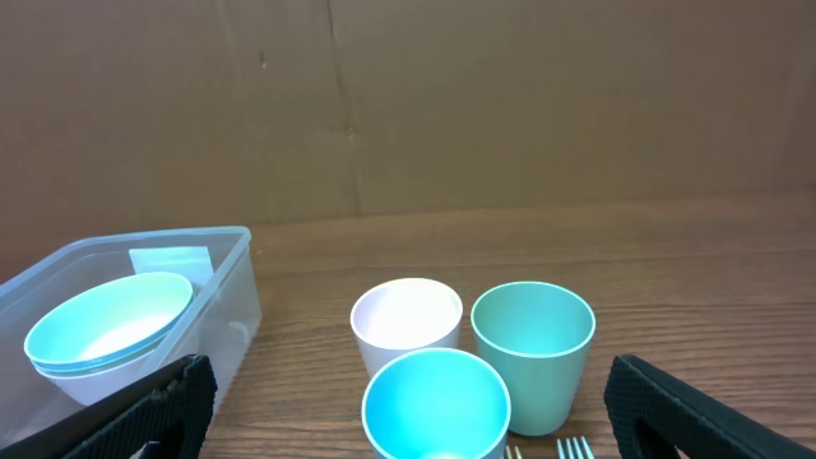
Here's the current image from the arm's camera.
Question: hmm, the container at (196, 253)... left of my hand or right?
1) right
2) left
Answer: 2) left

Question: hmm, the green cup at (531, 318)... left of my hand or right?
1) right
2) left
Answer: 1) right

Question: hmm, the blue cup at (437, 397)... left of my hand or right?
1) left
2) right
Answer: 2) right

